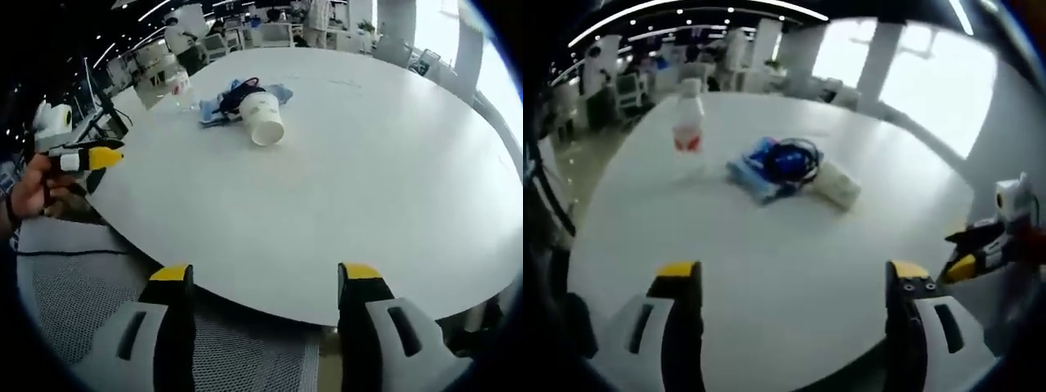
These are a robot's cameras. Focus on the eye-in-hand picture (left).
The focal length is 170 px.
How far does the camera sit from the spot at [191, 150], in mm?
307 millimetres

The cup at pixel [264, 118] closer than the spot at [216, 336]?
No

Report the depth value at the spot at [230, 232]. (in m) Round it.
0.21 metres

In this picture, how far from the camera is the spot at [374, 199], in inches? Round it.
8 inches

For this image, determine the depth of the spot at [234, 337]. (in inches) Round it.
5 inches

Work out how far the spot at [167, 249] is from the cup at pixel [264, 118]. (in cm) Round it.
24 centimetres

